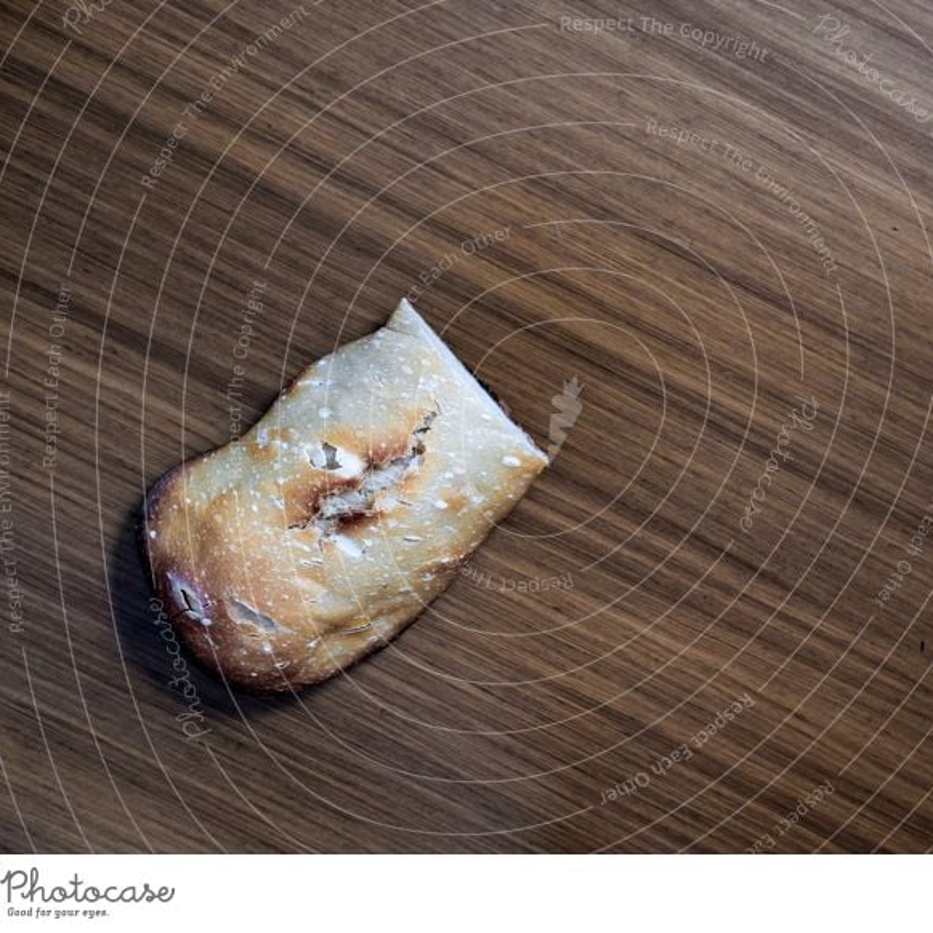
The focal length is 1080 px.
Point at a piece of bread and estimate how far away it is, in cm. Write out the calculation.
Position in the image: (334, 508)
Edges: (183, 637), (481, 387)
Apparent size = √((481 - 183)² + (637 - 387)²) = 389 px
True size ≈ 12.0 cm
Distance = focal length × true size / apparent size = 1080 × 12.0 / 389 = 33.3 cm
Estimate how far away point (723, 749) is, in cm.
35.7
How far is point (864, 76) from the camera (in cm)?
34.5
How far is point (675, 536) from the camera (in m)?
0.35
